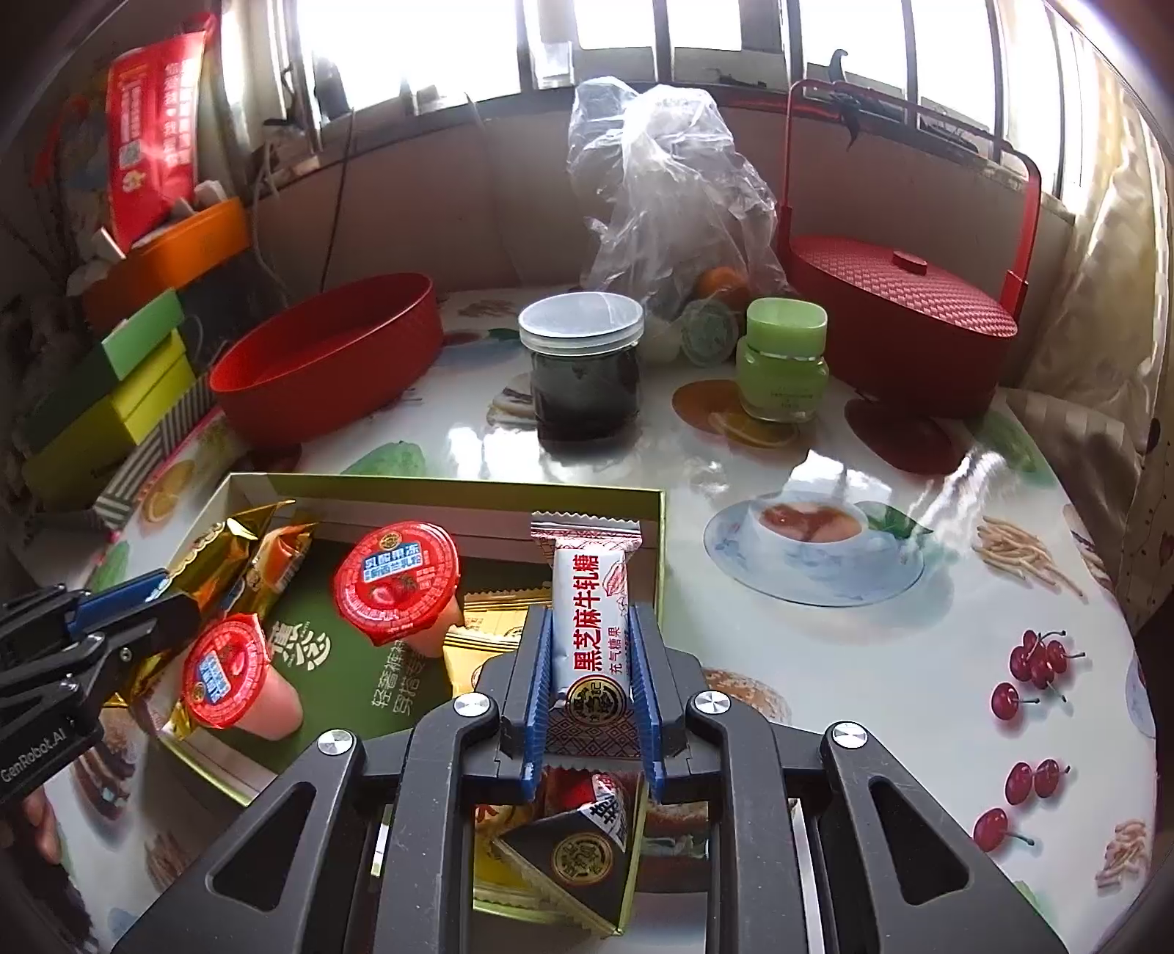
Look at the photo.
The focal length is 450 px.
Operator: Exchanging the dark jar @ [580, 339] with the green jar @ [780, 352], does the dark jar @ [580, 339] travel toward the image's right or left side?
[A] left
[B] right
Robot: [B] right
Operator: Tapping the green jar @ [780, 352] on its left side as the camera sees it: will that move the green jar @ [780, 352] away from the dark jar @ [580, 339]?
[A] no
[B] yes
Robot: [B] yes
